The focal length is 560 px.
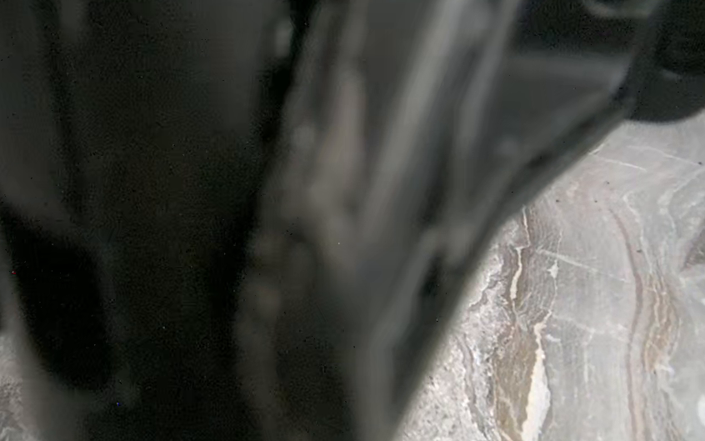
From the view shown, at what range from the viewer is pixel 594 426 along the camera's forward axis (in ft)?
0.75

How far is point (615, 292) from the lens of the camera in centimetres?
28.8

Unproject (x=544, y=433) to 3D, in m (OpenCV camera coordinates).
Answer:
(0.062, 0.069, 0.220)

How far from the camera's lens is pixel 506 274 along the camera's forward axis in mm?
282

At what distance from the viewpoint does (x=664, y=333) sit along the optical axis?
272 millimetres

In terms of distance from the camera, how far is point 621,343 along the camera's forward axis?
0.26 m

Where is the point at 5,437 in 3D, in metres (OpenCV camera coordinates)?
(-0.114, 0.068, 0.164)

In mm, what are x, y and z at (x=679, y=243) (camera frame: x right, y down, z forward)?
(150, 10, 326)

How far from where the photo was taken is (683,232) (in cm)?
33.4

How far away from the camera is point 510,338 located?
0.823 feet

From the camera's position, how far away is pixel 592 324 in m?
0.27

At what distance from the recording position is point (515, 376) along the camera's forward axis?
0.24 m
